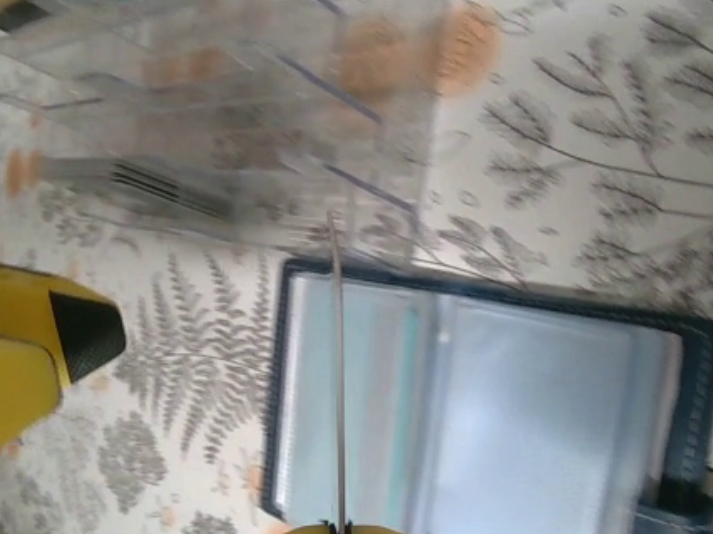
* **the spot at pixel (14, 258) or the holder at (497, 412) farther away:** the spot at pixel (14, 258)
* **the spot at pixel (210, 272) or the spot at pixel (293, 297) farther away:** the spot at pixel (210, 272)
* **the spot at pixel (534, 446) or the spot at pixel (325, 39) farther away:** the spot at pixel (325, 39)
